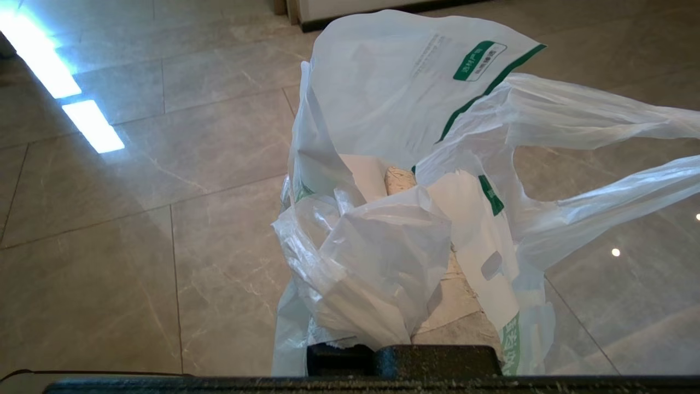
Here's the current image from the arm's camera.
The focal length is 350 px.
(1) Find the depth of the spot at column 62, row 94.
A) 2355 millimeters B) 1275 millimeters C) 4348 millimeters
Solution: B) 1275 millimeters
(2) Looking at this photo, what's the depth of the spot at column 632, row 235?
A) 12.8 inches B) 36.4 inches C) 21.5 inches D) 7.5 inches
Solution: B) 36.4 inches
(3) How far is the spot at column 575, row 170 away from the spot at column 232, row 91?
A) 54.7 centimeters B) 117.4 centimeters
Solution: B) 117.4 centimeters
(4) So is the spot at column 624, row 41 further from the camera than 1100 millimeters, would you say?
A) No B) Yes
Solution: B) Yes
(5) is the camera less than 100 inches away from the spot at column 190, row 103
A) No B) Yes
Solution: B) Yes
